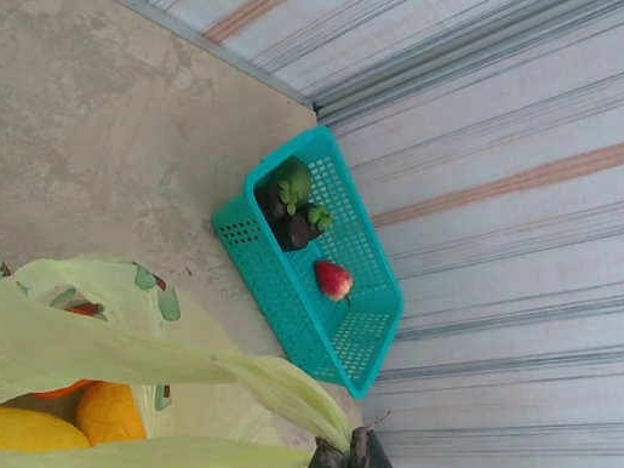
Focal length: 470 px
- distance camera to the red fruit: 795 millimetres
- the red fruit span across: 62 millimetres
